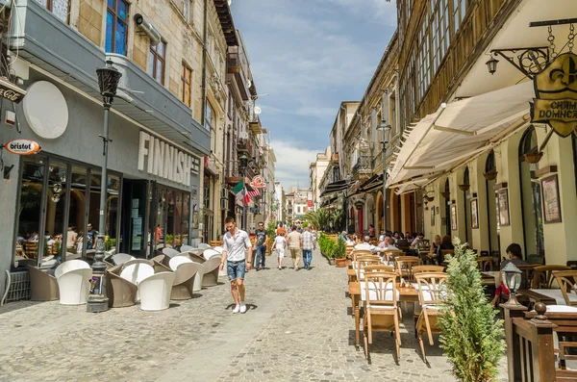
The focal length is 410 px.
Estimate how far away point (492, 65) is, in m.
7.357
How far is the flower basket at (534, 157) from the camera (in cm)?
726.4
